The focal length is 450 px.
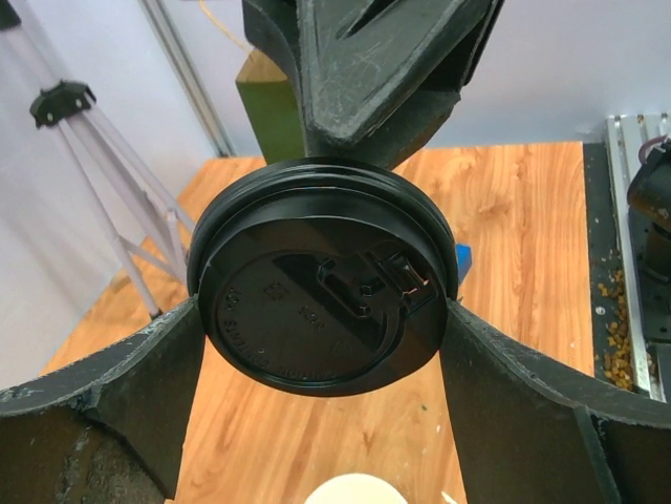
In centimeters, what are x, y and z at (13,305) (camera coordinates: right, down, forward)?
(-44.4, 7.3, 60.9)

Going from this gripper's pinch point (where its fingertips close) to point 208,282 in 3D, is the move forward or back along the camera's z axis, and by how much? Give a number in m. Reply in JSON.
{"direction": "back", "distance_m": 0.018}

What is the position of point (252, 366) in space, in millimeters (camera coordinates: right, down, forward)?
(-28, 38, 149)

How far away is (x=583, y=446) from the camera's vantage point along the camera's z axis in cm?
6.6

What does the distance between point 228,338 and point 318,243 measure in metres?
0.046

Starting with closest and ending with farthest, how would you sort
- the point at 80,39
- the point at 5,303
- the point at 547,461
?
the point at 547,461 → the point at 5,303 → the point at 80,39

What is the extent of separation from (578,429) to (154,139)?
88.5 cm

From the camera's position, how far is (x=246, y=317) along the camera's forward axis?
13.7 cm

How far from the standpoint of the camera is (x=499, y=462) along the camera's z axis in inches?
3.80

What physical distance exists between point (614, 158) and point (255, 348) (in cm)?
68.0

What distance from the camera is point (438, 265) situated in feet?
0.431

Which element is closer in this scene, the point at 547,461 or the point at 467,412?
the point at 547,461

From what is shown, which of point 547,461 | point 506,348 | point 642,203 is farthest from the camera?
point 642,203

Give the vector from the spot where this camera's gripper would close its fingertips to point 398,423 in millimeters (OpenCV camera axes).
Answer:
(68, 154, 307)

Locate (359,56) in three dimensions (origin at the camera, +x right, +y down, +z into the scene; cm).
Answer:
(0.6, -5.3, 12.4)

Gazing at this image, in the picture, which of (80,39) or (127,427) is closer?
(127,427)

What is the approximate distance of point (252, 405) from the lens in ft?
1.687

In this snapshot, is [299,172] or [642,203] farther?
[642,203]

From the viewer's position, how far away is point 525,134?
2.535 feet

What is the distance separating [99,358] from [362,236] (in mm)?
69

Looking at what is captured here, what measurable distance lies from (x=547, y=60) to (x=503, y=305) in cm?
40.0

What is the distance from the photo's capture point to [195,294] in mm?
137

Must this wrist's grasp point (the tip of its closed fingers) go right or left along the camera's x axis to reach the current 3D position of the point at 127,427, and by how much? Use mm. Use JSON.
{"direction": "left", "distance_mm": 35}

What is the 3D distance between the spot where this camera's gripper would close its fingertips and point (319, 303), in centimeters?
1.5

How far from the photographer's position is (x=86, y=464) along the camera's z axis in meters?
0.069

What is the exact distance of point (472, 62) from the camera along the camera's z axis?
169 mm

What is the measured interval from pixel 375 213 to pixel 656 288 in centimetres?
48.7
